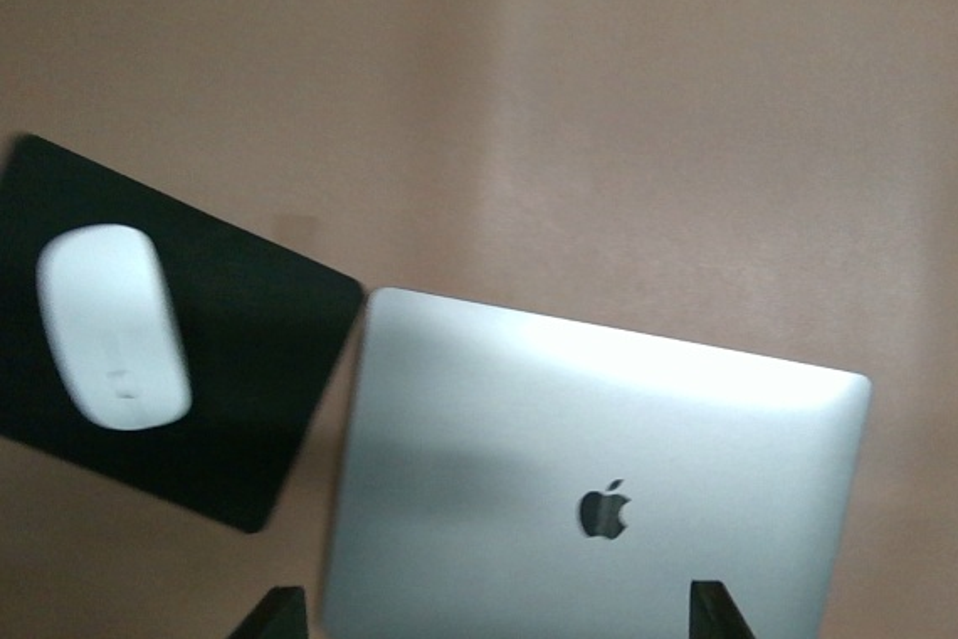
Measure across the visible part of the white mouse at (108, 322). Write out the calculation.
True span ≈ 11.2 cm
Opposite edges: (85, 228), (136, 430)
Apparent span = √((136 - 85)² + (430 - 228)²) = 208 px
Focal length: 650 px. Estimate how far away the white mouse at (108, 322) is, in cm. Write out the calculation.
Depth = focal length × true span / apparent span = 650 × 11.2 / 208 = 35.0 cm
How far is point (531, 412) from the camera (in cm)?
38.1
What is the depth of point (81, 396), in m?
0.346
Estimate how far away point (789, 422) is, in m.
0.396
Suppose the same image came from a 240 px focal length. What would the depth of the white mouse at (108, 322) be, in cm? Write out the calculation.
Depth = focal length × true span / apparent span = 240 × 11.2 / 208 = 12.9 cm
